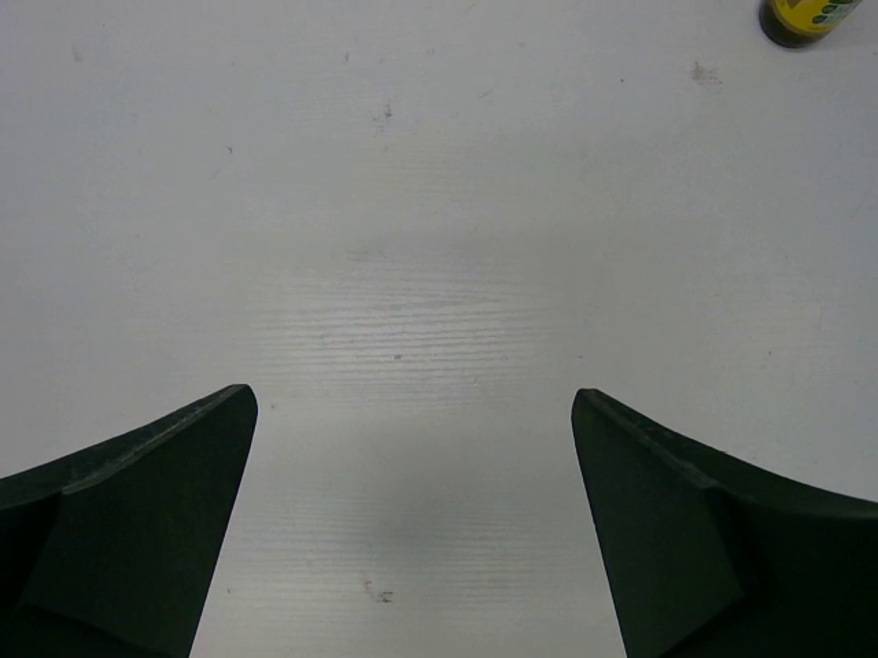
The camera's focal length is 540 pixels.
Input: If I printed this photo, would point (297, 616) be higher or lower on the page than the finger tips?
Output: In the photo, point (297, 616) appears lower than the finger tips.
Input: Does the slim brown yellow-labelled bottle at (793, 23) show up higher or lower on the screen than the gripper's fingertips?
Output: In the shot, the slim brown yellow-labelled bottle at (793, 23) appears higher than the gripper's fingertips.
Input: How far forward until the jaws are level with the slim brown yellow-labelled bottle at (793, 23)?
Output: About 25 cm along the axis.
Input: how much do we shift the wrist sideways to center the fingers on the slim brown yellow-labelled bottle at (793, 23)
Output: Best guess: 21 cm right.
